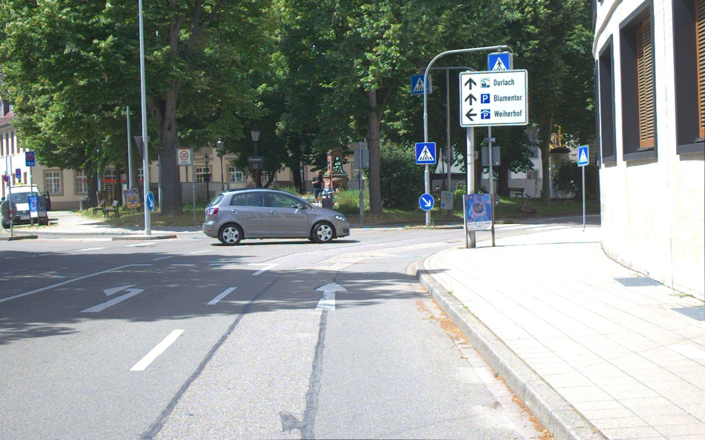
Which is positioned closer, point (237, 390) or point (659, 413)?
point (659, 413)

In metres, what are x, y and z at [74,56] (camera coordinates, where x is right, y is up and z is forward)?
(-10.30, 5.91, 47.02)

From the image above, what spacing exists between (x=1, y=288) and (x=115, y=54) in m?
29.0

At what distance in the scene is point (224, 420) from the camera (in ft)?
26.3

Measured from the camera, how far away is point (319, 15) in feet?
182

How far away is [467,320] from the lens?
13.4 m

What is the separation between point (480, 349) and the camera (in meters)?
11.6

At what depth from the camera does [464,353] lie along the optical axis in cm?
1134

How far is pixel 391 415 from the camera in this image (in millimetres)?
8273

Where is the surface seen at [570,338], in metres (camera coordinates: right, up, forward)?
(1.93, -1.08, 11.07)

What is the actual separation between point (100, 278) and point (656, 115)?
9.37 m

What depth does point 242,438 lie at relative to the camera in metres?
7.48

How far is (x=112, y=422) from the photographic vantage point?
7.96 m

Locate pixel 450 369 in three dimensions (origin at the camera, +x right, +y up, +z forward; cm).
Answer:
(82, -125, 1029)

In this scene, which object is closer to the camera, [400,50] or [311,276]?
[311,276]

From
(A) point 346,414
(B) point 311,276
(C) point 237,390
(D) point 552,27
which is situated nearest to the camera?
(A) point 346,414

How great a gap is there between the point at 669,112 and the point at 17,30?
4020 centimetres

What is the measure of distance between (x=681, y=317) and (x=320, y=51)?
43.5 m

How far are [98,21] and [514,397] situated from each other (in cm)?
4027

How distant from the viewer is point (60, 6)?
151 feet

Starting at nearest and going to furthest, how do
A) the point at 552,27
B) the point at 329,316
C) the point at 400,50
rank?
the point at 329,316, the point at 400,50, the point at 552,27

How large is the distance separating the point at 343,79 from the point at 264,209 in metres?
19.5
